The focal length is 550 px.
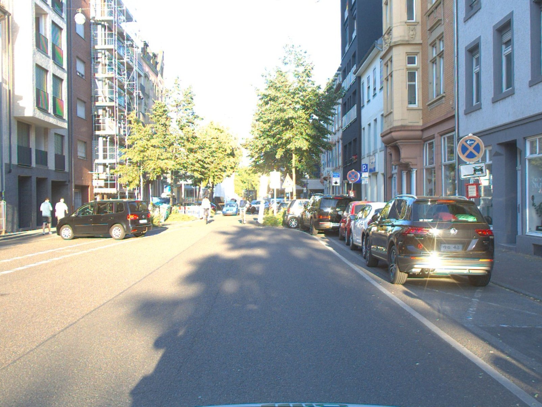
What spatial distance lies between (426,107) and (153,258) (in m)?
14.1

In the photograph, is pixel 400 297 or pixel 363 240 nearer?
pixel 400 297

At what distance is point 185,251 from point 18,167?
1613 cm

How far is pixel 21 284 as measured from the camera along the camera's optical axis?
11017 millimetres

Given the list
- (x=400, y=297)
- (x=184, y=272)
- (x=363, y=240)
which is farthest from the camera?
(x=363, y=240)

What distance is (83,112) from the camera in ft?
130

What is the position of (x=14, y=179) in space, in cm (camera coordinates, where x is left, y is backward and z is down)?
(1327, -2842, -117)

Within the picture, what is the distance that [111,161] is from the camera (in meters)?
40.4

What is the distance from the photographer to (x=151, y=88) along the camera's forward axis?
62645 mm

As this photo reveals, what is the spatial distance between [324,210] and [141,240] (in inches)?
310

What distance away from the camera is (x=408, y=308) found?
8205mm

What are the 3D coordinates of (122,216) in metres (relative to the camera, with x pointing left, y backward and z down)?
(6.28, -23.15, 0.52)

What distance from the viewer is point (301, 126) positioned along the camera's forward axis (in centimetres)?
3487

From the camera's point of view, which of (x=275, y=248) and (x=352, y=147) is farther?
(x=352, y=147)

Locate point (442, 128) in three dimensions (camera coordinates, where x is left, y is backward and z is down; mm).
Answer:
(-6848, -21767, -2842)

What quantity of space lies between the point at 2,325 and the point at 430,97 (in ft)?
65.4

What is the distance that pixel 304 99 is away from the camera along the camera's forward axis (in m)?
35.5

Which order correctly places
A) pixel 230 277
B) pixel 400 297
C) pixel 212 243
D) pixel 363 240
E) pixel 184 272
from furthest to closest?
1. pixel 212 243
2. pixel 363 240
3. pixel 184 272
4. pixel 230 277
5. pixel 400 297

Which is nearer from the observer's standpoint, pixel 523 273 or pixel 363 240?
pixel 523 273

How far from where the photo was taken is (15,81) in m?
28.4

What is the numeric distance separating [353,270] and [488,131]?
7.75 metres

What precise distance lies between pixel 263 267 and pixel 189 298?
444 centimetres

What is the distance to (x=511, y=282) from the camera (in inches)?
422
